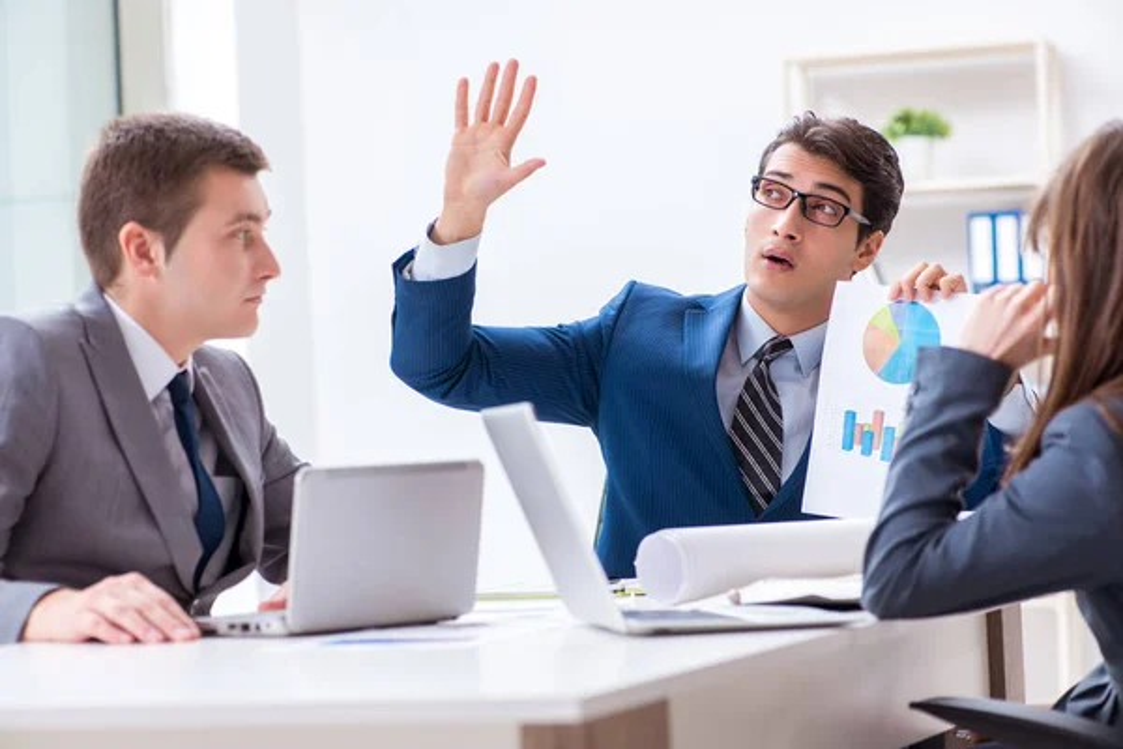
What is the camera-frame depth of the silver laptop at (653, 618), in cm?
253.0
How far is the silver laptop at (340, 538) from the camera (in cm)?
264.5
